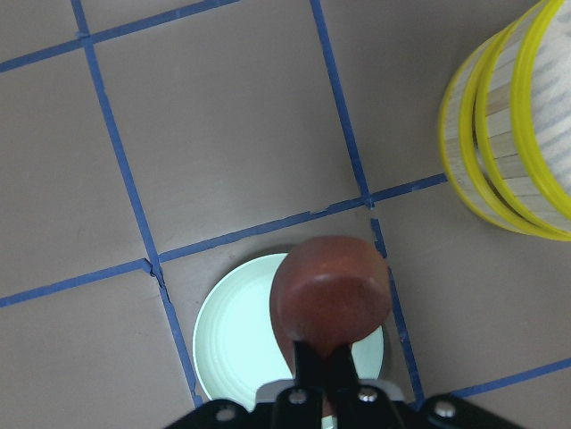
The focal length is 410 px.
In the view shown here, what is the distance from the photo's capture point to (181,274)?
17.89 inches

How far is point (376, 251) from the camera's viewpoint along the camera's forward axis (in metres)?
0.170

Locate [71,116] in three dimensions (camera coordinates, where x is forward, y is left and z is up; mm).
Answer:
(440, 230, 106)

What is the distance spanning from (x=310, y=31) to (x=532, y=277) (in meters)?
0.358

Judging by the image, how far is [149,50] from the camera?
1.424ft

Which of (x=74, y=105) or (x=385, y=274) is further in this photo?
(x=74, y=105)

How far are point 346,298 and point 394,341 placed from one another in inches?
13.37

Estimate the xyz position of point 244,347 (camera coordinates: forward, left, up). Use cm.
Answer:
(45.6, 4.8, -14.4)

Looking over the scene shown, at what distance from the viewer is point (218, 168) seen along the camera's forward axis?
0.444 metres

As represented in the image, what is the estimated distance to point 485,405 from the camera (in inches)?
18.37

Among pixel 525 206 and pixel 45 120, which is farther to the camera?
pixel 45 120

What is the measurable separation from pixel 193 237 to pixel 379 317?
32.5cm

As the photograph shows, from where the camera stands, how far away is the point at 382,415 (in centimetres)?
10.7

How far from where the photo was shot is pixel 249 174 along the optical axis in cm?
44.5

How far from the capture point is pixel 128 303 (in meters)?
0.457

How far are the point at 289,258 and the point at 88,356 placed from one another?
391mm

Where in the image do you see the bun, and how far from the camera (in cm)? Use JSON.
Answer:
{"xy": [330, 290], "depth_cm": 15.3}
